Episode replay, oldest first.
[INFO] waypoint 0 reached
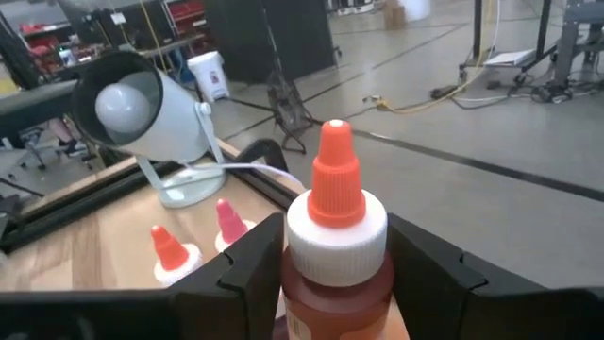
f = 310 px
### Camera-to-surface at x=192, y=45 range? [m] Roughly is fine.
4.5 m.

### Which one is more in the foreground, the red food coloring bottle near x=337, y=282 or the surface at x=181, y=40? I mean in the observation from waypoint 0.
The red food coloring bottle near x=337, y=282.

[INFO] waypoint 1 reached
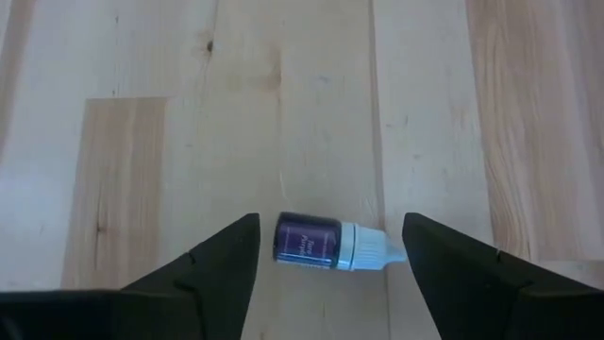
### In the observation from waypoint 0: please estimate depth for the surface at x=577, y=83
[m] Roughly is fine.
2.1 m.

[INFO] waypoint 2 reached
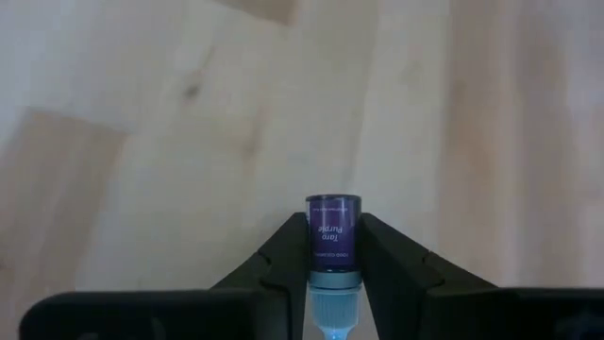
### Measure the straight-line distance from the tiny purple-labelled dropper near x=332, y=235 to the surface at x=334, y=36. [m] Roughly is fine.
0.1 m.

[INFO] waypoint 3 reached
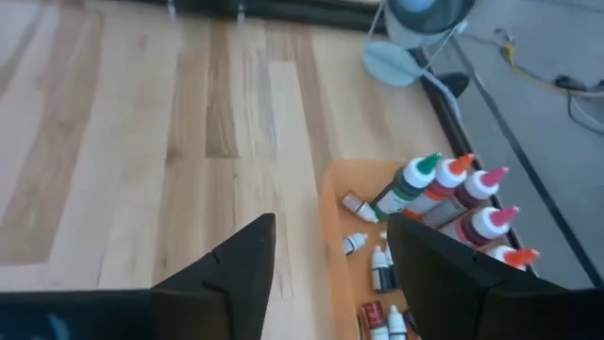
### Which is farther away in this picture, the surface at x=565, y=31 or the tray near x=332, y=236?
The surface at x=565, y=31.

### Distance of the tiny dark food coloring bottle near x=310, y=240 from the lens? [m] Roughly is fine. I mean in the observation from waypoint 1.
0.1 m.

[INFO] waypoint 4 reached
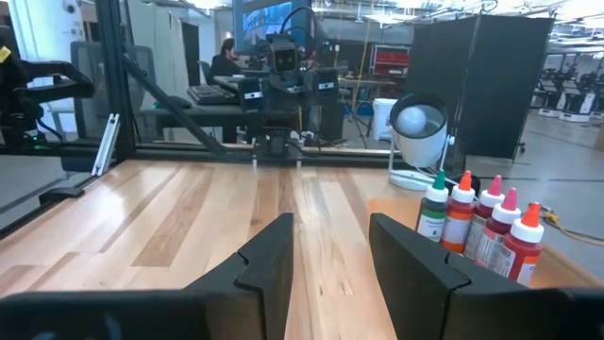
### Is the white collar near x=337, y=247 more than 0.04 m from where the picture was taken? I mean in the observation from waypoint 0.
Yes.

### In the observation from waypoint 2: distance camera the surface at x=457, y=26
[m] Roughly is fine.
0.2 m.

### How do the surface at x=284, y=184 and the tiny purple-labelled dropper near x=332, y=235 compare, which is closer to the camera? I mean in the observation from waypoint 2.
The tiny purple-labelled dropper near x=332, y=235.

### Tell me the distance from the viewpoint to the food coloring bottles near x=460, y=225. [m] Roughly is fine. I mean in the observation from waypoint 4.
0.4 m.

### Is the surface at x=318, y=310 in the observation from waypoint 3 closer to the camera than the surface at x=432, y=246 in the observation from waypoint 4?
No.

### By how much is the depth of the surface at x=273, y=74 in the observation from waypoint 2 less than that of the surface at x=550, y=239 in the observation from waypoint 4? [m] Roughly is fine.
2.0 m.

